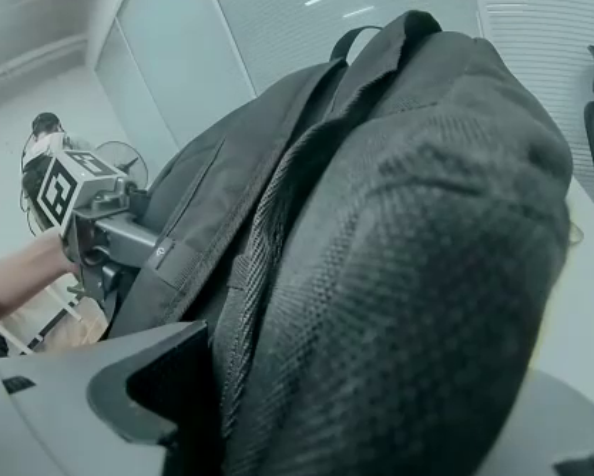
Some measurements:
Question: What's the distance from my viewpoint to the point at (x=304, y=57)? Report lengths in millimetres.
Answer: 785 millimetres

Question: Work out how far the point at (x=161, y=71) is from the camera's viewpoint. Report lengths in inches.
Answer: 46 inches

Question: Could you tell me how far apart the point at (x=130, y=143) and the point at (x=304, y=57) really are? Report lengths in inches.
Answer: 103 inches

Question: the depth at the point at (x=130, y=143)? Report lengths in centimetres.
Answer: 216 centimetres

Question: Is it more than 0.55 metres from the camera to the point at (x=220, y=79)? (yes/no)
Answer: yes

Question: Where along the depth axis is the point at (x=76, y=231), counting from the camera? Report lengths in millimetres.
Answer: 149 millimetres

